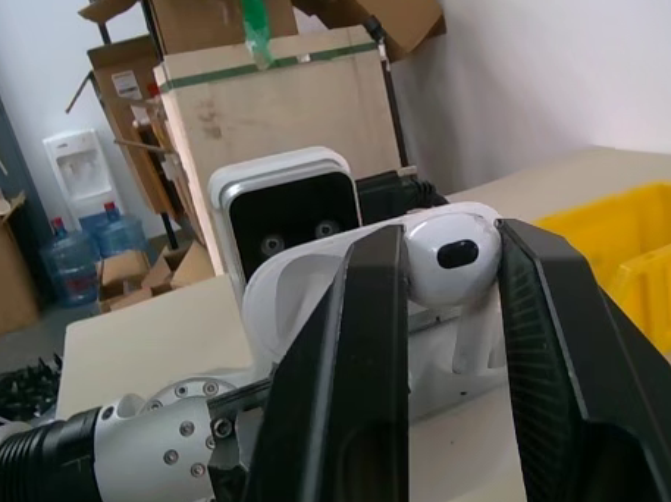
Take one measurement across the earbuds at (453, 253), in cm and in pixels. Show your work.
Real size ~ 1.5 cm
Opposite edges: (451, 213), (456, 305)
Apparent size = sqrt((456 - 451)**2 + (305 - 213)**2) = 92 px
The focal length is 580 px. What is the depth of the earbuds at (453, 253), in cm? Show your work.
Distance = focal length * real size / apparent size = 580 * 1.5 / 92 = 9.5 cm
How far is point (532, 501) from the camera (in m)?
0.071
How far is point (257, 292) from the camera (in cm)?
16.3
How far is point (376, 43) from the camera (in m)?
1.164
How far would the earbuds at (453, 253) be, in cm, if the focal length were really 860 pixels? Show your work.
Distance = focal length * real size / apparent size = 860 * 1.5 / 92 = 14.0 cm
